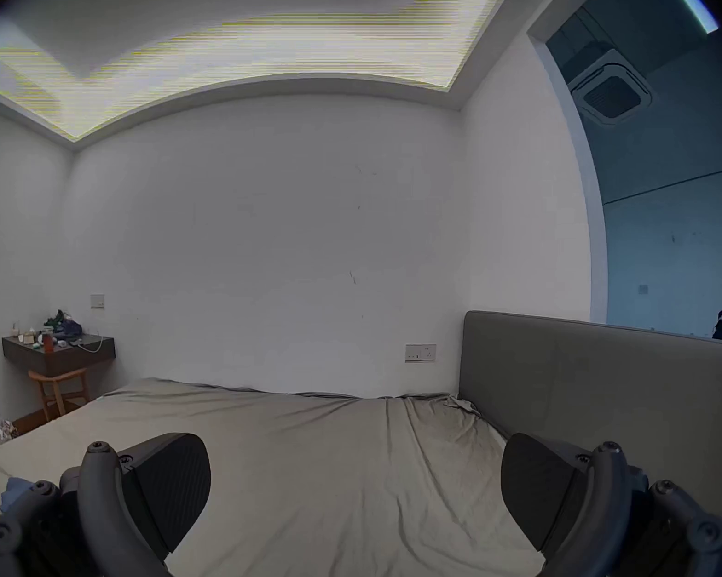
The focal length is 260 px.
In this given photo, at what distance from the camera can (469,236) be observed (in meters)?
1.449

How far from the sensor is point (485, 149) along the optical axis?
49.19 inches

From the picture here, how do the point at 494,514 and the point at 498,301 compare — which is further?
the point at 498,301

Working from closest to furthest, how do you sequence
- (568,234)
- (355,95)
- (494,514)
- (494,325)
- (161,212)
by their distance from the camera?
(494,514) < (568,234) < (494,325) < (161,212) < (355,95)

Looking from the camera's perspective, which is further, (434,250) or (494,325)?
(434,250)

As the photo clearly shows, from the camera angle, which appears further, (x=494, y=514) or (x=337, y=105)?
(x=337, y=105)

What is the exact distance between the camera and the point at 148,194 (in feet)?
4.162

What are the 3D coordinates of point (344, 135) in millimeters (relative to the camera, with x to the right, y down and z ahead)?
(-93, -914, 1401)

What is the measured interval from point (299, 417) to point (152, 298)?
1.152 m

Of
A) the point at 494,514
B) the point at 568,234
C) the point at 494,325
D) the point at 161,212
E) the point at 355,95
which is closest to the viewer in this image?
the point at 494,514

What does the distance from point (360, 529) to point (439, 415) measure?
78.7 centimetres

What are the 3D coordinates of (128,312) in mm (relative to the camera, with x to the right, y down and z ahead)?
(-1487, 111, 1236)

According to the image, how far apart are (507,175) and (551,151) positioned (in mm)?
322

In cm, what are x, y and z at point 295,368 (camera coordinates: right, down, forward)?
(-35.3, 43.0, 133.4)

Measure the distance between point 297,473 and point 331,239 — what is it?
1.100 m

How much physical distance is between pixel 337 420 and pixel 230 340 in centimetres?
73.2

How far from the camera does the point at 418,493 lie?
0.572 metres

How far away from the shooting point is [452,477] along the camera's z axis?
2.087 feet

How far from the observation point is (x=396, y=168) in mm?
1423

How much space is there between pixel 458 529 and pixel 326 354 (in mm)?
1052

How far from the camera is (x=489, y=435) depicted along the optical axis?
0.887m

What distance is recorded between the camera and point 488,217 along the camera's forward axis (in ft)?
4.192

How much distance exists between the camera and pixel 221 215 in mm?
1318
